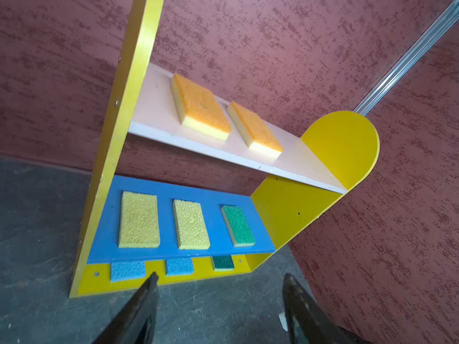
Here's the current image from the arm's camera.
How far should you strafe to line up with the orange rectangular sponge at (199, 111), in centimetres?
Left 2.2 centimetres
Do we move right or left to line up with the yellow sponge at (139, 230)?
Left
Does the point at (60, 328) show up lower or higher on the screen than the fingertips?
Lower
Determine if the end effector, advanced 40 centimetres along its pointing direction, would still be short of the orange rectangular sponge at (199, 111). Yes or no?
No
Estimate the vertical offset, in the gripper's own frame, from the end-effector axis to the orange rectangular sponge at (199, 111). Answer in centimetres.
Up 4.2 centimetres
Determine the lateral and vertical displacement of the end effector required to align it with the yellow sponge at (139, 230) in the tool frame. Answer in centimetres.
Left 15.8 centimetres / down 18.6 centimetres
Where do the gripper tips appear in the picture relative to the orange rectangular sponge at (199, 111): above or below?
Below
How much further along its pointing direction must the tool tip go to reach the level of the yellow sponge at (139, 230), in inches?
About 9.7 inches
